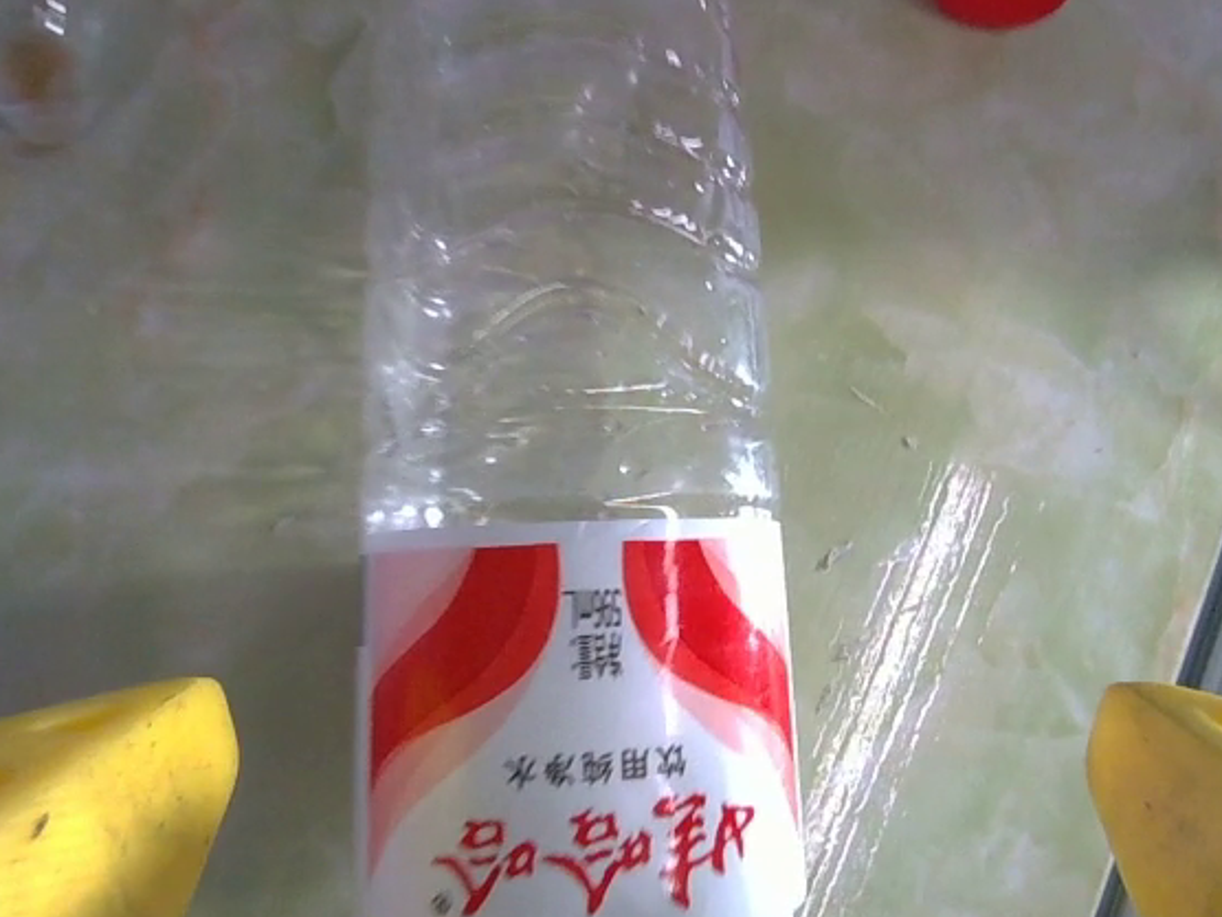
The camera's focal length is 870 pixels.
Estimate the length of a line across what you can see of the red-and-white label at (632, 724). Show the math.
Physical size ≈ 5.5 cm
Edges: (362, 729), (792, 722)
Size in the image = √((792 − 362)² + (729 − 722)²) = 430 px
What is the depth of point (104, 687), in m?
0.15
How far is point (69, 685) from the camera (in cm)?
15.0
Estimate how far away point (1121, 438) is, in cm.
18.7
